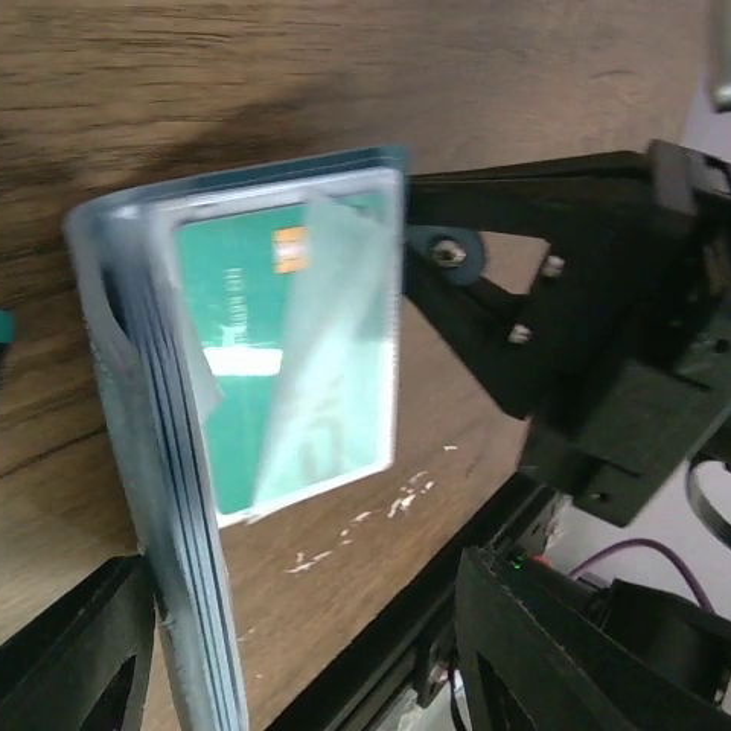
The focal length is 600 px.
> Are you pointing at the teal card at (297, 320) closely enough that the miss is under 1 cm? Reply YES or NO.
NO
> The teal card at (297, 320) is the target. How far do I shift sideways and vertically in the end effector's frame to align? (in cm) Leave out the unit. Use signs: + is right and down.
-0.2, -2.1
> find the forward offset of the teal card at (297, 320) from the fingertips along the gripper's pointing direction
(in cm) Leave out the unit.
6.5
